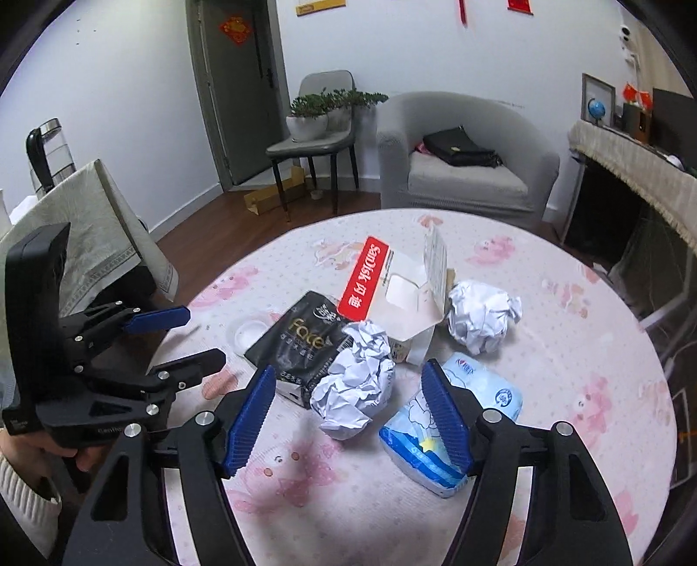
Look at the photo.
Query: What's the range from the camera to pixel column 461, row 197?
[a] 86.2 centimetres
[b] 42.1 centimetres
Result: a
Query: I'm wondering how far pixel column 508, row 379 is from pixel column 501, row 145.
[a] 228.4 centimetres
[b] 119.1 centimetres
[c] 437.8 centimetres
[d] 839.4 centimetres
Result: b
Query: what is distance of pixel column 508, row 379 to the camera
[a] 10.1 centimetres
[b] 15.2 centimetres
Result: b
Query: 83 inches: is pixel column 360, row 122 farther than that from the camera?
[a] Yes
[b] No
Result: b
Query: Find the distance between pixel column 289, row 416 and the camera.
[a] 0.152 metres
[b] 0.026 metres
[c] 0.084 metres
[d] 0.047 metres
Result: a
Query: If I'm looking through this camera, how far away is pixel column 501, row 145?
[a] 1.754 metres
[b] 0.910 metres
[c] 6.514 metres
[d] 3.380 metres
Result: b
